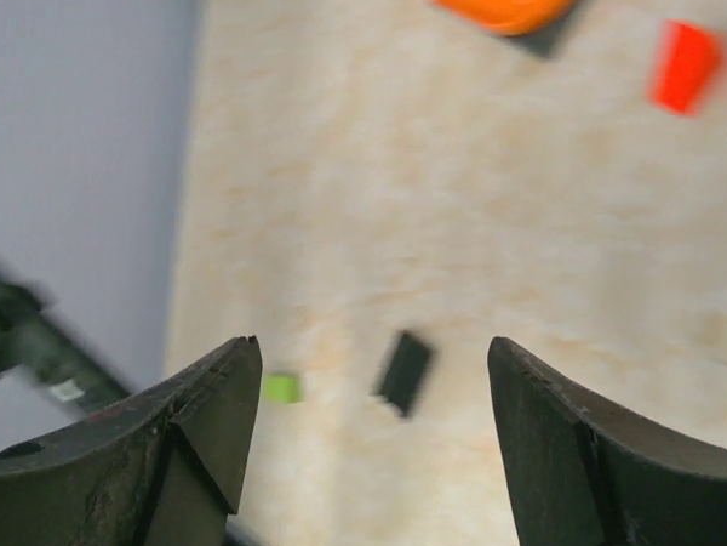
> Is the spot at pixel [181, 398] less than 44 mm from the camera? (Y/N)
N
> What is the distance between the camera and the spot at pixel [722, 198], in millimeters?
263 mm
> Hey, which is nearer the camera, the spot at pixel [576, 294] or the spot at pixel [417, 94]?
the spot at pixel [576, 294]
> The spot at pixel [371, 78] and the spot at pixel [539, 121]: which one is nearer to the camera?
the spot at pixel [539, 121]
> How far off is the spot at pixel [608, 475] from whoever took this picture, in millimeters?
70 mm
